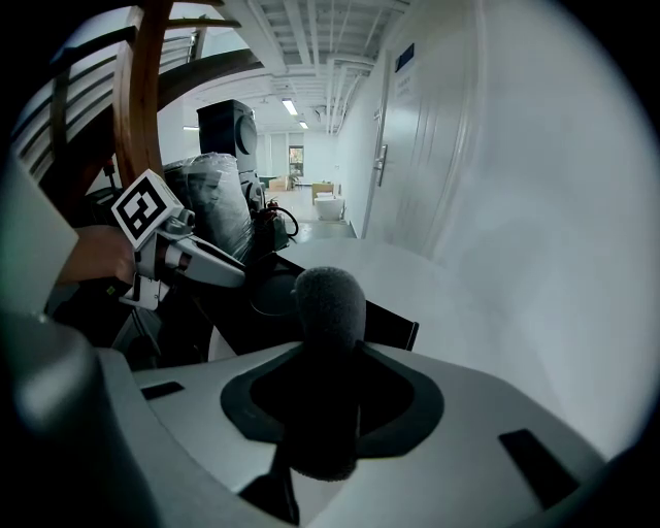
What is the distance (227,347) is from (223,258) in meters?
0.138

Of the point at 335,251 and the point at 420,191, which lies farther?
the point at 420,191

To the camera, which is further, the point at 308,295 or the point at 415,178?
the point at 415,178

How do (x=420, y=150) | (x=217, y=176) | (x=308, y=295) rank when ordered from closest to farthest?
(x=308, y=295) < (x=420, y=150) < (x=217, y=176)

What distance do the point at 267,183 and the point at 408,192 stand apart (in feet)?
18.321

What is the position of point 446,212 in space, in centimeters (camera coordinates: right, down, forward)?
(41.5, -19.4, 48.6)

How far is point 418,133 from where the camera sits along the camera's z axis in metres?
0.602

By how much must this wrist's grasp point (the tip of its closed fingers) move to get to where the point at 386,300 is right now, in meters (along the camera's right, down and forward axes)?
(0.108, 0.016, 0.182)

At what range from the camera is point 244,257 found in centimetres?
129.8

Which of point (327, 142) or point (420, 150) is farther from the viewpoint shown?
point (327, 142)

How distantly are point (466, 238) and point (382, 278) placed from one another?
0.340 meters

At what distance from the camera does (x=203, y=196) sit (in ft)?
2.500

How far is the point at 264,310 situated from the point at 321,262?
0.713ft

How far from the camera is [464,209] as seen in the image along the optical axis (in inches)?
15.83

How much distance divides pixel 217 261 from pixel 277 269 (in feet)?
0.294

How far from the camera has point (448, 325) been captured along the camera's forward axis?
24.0 cm

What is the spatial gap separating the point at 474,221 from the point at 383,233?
0.809 m

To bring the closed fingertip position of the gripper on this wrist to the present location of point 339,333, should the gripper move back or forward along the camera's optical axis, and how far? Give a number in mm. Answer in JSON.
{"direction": "back", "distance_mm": 20}

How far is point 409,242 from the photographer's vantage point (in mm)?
774

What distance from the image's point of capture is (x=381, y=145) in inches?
43.64

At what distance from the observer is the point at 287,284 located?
0.210 metres

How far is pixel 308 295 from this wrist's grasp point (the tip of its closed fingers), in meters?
0.040

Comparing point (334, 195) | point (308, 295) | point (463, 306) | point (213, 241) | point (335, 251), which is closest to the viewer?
point (308, 295)

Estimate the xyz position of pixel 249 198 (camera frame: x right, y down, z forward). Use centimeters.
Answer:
(-105.8, -83.4, 170.8)

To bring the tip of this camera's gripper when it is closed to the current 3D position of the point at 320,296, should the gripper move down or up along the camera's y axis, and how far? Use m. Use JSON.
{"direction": "up", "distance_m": 0.035}

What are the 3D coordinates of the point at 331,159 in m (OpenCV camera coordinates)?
(-0.087, -3.904, 5.061)

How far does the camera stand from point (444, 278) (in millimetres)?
343
